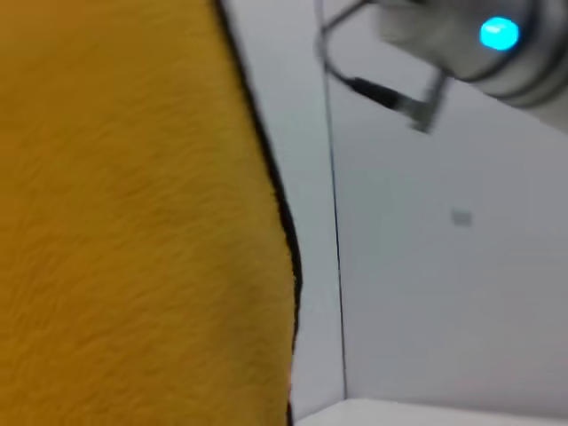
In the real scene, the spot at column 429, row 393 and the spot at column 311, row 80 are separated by 449 millimeters, point to point.
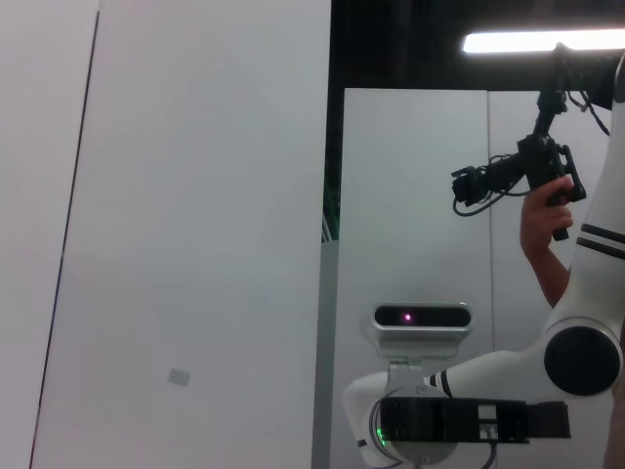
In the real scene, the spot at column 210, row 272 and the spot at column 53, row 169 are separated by 245 millimeters, point to point.
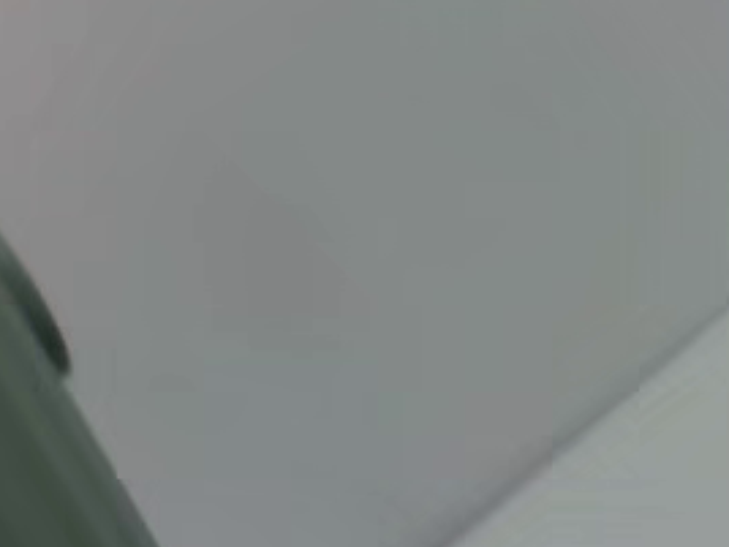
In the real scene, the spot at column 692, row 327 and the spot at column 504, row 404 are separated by 72 millimeters, point to point.
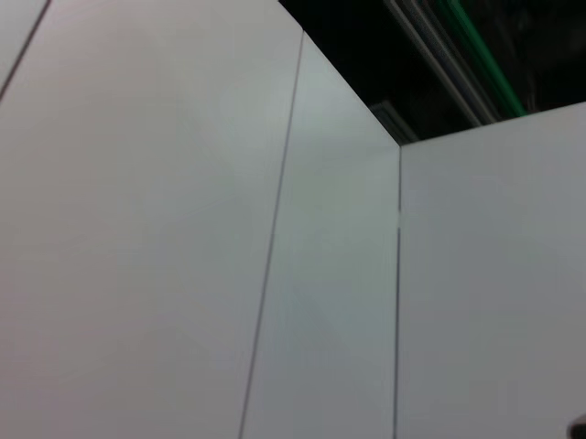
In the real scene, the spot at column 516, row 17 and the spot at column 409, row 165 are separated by 1789 millimeters, point to point.
